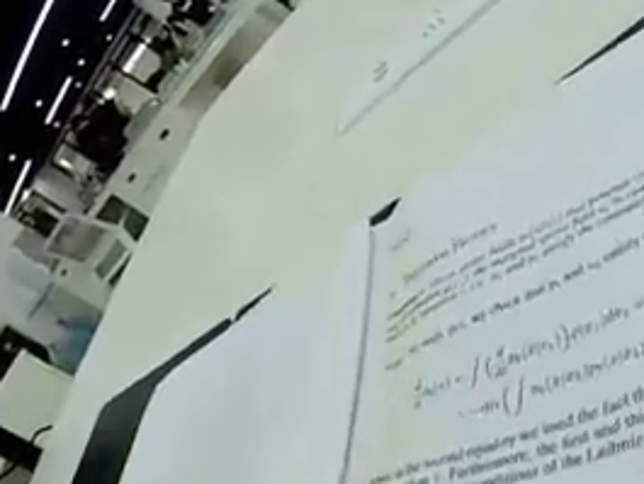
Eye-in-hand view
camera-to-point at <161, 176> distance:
102.2 inches
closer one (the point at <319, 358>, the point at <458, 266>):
the point at <458, 266>
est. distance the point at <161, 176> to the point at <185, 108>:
15.3 inches
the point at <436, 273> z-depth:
6.3 inches
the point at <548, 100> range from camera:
6.3 inches
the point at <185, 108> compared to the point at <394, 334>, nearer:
the point at <394, 334>
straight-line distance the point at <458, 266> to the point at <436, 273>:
0.4 inches
